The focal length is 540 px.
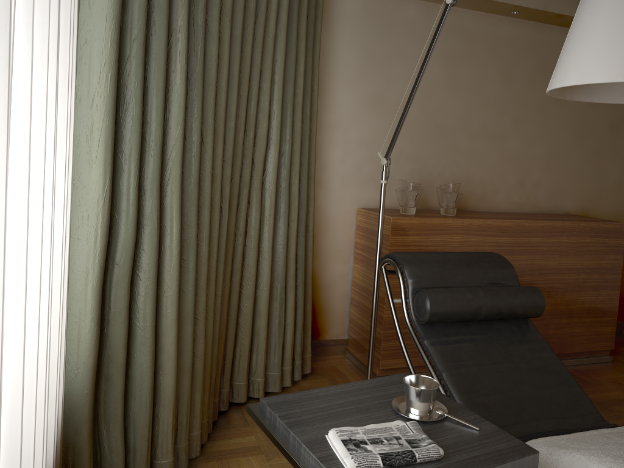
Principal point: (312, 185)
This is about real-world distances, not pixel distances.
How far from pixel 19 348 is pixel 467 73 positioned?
316 centimetres

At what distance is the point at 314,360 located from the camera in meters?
3.14

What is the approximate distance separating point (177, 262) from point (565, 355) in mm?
2643

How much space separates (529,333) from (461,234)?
0.83 meters

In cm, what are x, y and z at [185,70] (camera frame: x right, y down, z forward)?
(-42, -38, 179)

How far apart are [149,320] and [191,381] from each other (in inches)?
14.3

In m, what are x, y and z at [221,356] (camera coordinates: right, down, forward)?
(-0.39, 0.73, 2.31)

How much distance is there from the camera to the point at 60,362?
127 centimetres

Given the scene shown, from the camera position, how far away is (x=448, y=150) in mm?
3406

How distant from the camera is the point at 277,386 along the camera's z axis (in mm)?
2635

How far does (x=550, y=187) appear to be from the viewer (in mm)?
3714

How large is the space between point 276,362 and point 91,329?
49.0 inches

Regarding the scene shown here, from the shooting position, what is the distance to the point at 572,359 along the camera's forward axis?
3.34m

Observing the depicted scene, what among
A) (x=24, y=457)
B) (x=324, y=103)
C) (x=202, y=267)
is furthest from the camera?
(x=324, y=103)

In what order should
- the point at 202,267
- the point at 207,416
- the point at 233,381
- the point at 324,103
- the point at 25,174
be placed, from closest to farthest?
the point at 25,174 < the point at 202,267 < the point at 207,416 < the point at 233,381 < the point at 324,103

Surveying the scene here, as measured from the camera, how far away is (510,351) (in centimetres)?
210

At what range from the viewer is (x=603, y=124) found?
3834 millimetres

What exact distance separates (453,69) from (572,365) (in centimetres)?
198

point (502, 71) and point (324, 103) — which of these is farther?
point (502, 71)

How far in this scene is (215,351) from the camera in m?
2.20

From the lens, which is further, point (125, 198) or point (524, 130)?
point (524, 130)

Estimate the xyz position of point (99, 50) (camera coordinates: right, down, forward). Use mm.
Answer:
(-596, -380, 1512)

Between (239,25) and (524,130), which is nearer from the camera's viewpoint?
(239,25)
